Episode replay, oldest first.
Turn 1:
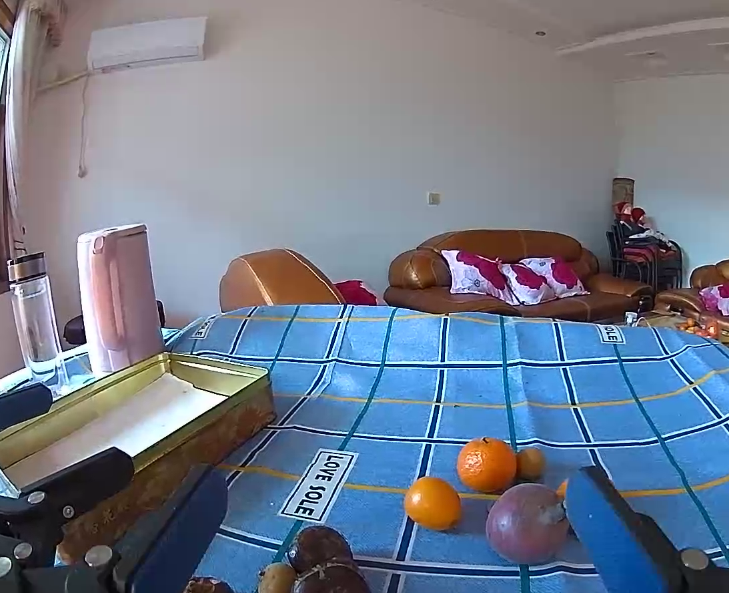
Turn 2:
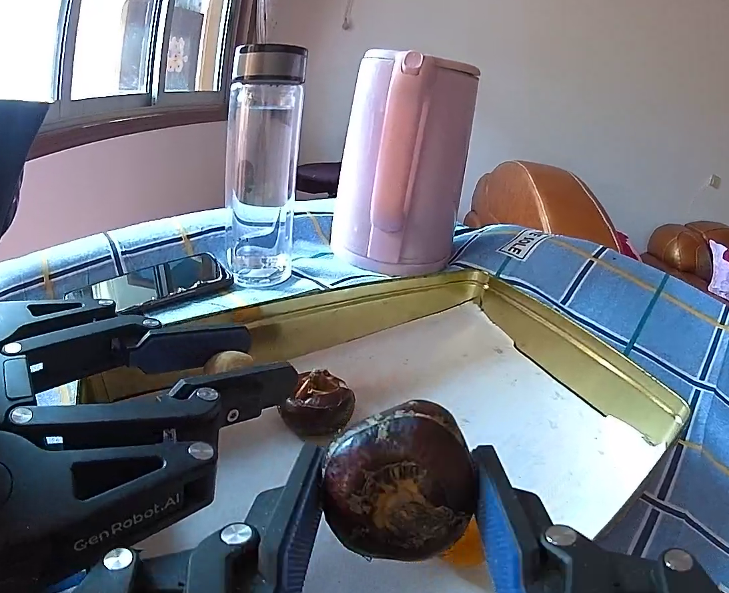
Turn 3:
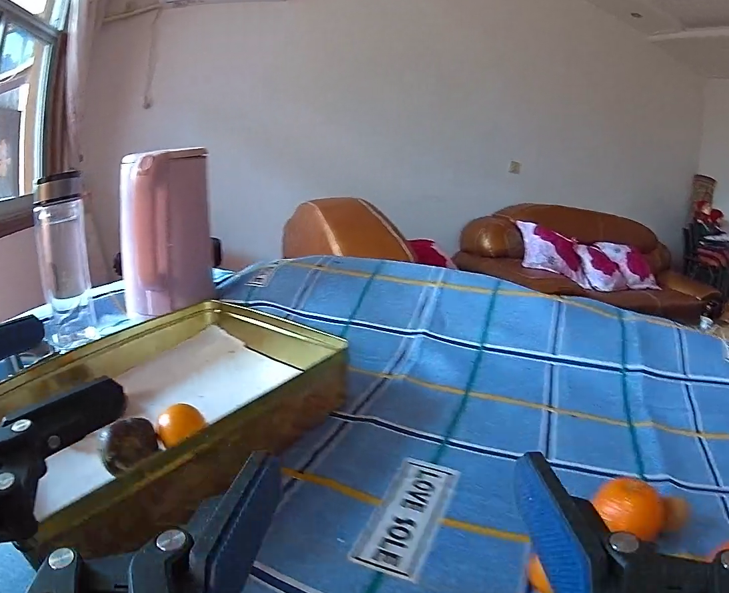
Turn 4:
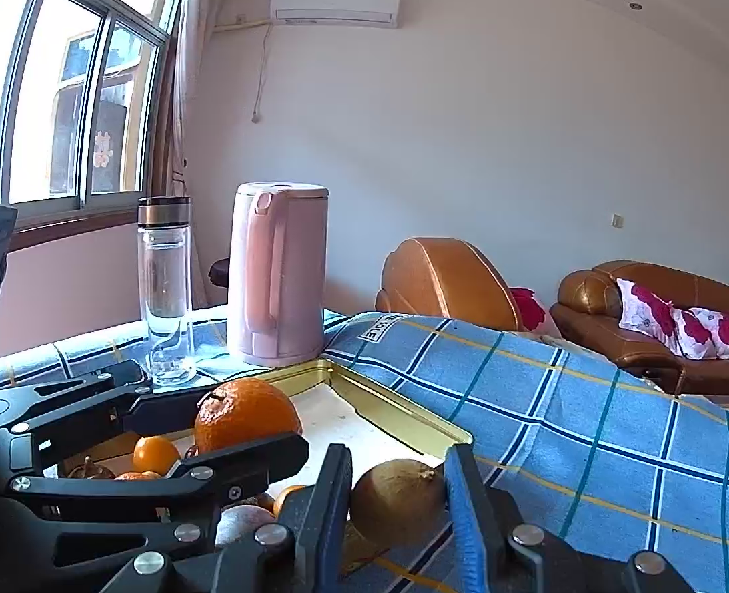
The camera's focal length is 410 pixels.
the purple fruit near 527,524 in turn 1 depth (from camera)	19.2 centimetres
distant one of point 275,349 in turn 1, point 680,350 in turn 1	point 275,349 in turn 1
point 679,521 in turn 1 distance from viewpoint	19.9 centimetres
